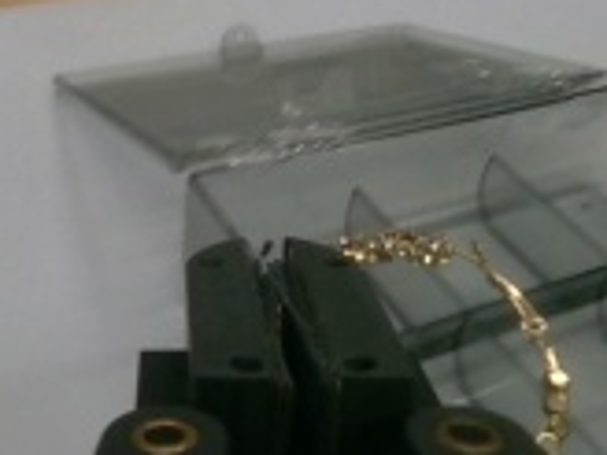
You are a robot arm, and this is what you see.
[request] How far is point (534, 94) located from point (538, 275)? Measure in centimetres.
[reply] Estimated: 6.3 cm.
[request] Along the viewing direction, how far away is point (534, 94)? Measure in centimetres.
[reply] Around 29.6 cm.
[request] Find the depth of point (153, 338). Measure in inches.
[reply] Roughly 9.4 in.
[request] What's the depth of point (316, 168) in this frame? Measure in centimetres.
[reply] Approximately 25.3 cm.
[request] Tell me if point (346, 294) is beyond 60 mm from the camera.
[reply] yes
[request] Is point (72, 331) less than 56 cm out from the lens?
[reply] yes
